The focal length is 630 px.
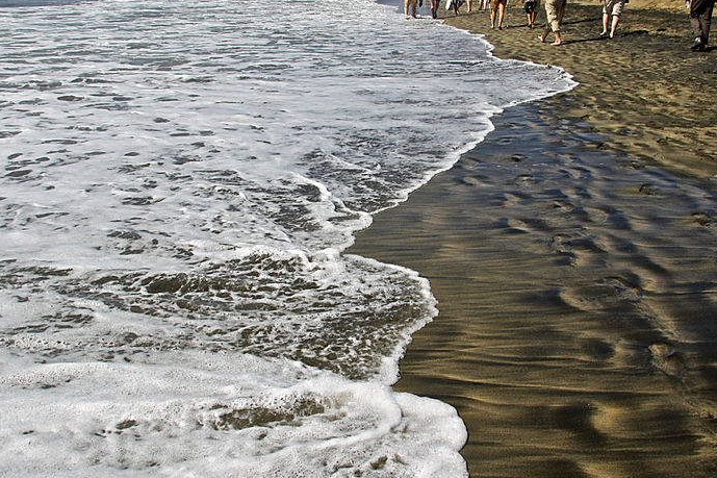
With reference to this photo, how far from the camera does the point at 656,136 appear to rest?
6163mm

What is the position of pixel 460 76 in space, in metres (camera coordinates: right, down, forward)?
(1.73, -2.75, 10.46)

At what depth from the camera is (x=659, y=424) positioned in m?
2.22

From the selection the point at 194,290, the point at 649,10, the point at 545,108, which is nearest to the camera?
the point at 194,290

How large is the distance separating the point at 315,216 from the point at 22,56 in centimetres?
1013

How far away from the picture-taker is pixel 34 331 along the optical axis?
2.98m

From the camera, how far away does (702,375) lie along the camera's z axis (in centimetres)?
247

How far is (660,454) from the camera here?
2085 millimetres

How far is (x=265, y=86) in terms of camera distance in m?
9.36

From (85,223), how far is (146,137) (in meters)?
2.38

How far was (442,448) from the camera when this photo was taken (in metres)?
2.19

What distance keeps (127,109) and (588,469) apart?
7.05 metres

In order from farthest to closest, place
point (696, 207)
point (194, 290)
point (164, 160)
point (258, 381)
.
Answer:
point (164, 160) > point (696, 207) > point (194, 290) > point (258, 381)

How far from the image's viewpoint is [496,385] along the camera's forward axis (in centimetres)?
251

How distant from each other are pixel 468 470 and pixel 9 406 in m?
1.75

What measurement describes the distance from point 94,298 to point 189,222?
1.08 m

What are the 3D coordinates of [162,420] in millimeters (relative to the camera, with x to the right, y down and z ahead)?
(-725, 672, 2388)

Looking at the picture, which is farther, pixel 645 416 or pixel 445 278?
pixel 445 278

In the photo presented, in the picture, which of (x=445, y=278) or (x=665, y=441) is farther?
(x=445, y=278)

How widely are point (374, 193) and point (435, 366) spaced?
2.39m

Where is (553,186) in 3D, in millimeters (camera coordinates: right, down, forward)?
(1522, -407, 4829)

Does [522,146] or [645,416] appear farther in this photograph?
[522,146]

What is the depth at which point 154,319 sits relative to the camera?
3.07 m
